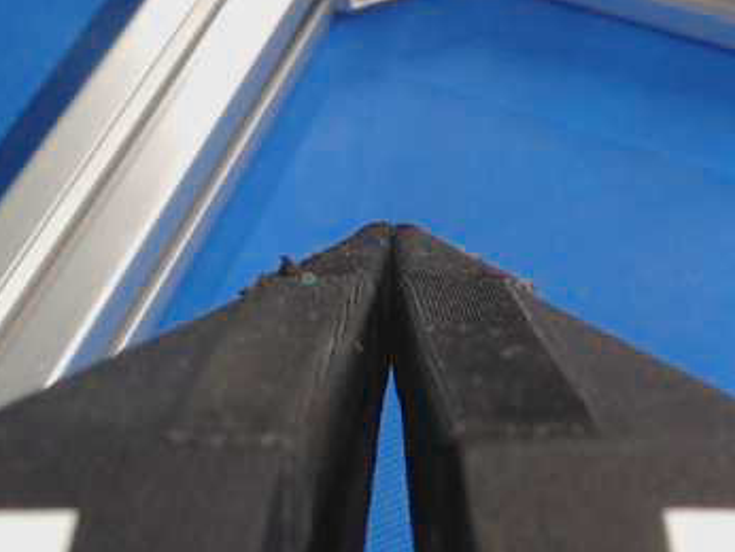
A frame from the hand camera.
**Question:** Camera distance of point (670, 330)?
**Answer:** It's 276 millimeters away.

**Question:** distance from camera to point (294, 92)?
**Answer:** I'd estimate 311 millimeters.

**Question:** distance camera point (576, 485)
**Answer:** Roughly 72 millimeters from the viewpoint.

